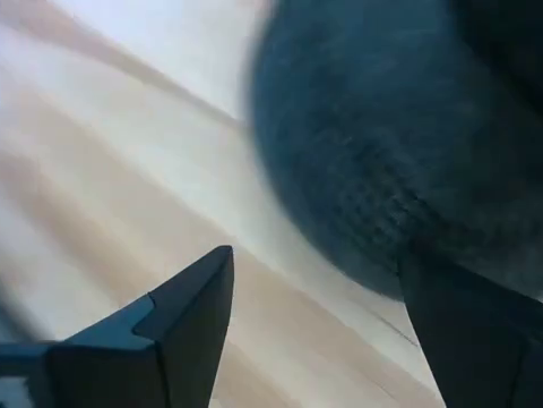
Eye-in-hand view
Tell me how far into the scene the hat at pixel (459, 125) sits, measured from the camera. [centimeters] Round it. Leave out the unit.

11

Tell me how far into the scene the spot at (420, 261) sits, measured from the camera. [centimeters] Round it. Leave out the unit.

9

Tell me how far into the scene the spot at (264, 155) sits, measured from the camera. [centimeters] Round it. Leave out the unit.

15

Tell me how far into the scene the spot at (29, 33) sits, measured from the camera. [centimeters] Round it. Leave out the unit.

22

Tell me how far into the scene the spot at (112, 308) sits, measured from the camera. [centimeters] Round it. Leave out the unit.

21

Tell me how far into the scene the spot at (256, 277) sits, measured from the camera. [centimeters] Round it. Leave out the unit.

16

